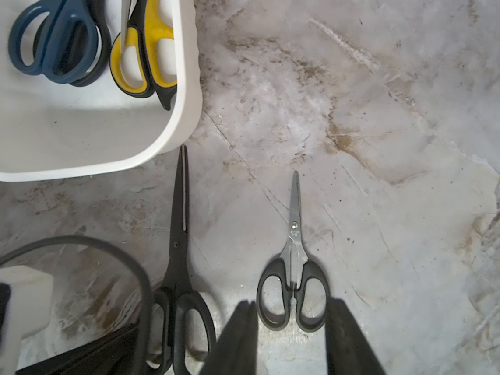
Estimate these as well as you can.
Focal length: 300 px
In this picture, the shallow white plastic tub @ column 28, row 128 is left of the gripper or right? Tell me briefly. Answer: From what I can see, left.
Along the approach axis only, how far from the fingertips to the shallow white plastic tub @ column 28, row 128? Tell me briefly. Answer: 15.4 cm ahead.
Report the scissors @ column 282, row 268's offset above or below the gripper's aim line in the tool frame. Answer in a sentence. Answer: The gripper should go 10.2 cm down.
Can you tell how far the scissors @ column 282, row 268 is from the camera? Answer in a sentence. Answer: It's about 24.0 cm away.
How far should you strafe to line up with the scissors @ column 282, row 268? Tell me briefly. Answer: 1.0 cm to the left or so.
